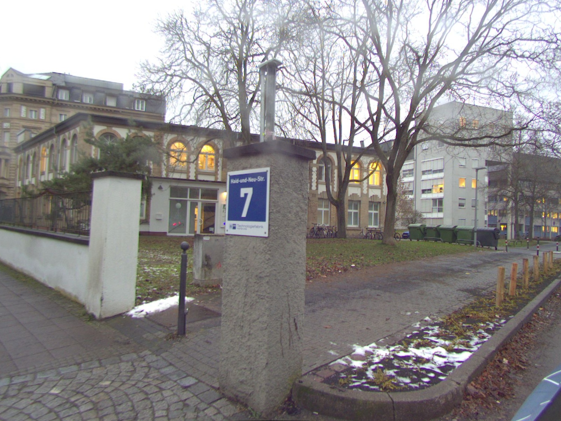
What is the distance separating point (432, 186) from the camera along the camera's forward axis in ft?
186

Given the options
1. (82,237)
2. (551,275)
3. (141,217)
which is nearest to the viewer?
(141,217)

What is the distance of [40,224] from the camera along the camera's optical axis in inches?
297

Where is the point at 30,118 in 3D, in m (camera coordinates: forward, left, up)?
(45.05, 32.69, 11.61)

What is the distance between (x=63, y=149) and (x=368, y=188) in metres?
25.1

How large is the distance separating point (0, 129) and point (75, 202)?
170 feet

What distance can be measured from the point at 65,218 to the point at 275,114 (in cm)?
543

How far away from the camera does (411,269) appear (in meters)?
9.48

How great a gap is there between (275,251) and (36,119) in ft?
155

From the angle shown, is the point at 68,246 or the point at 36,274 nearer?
the point at 68,246

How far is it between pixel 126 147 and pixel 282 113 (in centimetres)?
1717

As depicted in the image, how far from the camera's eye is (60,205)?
6711 mm

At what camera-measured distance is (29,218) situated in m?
8.24

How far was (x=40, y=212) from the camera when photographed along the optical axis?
300 inches

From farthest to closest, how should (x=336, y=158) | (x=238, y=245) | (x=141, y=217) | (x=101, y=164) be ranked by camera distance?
1. (x=336, y=158)
2. (x=101, y=164)
3. (x=238, y=245)
4. (x=141, y=217)

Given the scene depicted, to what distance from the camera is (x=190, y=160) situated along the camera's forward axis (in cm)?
2562

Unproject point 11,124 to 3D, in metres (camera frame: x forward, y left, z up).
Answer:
(44.46, 34.83, 10.73)

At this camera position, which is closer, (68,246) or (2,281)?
(68,246)

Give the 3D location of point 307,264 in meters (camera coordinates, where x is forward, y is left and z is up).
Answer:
(9.68, -0.75, -1.43)

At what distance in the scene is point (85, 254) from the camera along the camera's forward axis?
5213 mm

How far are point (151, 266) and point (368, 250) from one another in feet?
29.8

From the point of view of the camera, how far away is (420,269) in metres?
9.58

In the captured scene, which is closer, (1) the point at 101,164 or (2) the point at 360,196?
(1) the point at 101,164
